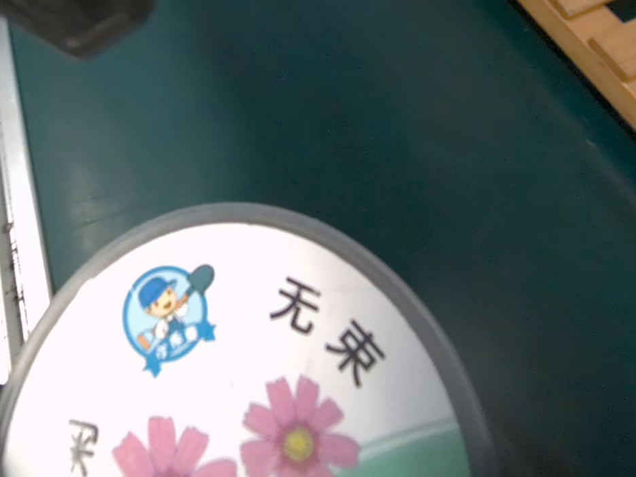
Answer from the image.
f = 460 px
distance from camera to the spot at pixel (290, 158)	19.2 cm
the spot at pixel (61, 153) distance from viewpoint	17.9 cm
point-to-point distance the spot at pixel (315, 169)–the spot at pixel (395, 173)	3.2 cm
real distance the spot at pixel (69, 89) to the spot at pixel (506, 234)	19.4 cm
